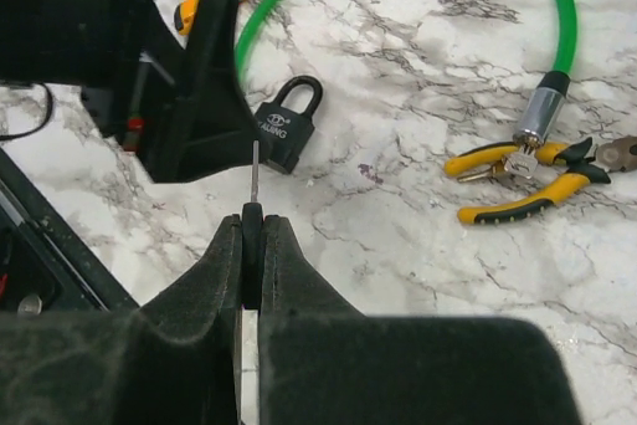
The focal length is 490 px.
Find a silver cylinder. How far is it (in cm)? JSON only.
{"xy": [546, 100], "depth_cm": 32.6}
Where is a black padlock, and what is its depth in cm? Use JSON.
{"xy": [287, 129], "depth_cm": 40.6}
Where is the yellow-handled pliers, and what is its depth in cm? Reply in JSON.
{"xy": [589, 162], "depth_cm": 31.9}
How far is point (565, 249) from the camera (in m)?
0.316
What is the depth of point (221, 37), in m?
0.219
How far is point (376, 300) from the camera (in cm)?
35.1
